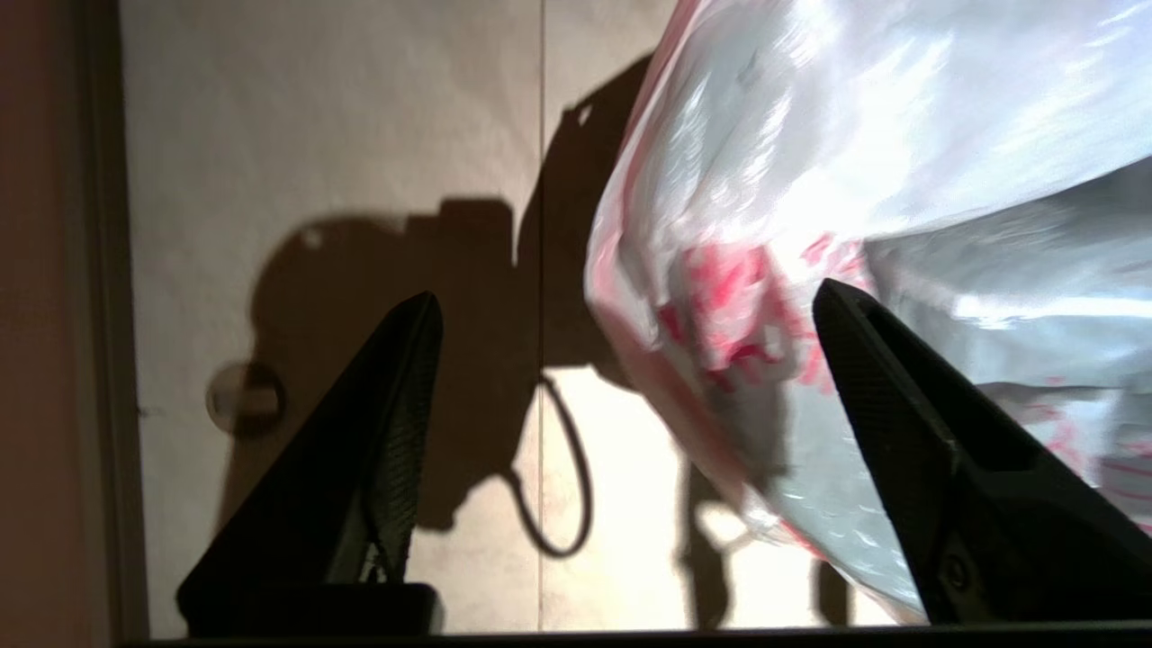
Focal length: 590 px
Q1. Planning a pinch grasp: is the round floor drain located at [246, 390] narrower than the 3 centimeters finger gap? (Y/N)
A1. N

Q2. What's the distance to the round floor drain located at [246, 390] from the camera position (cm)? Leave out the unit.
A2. 44.0

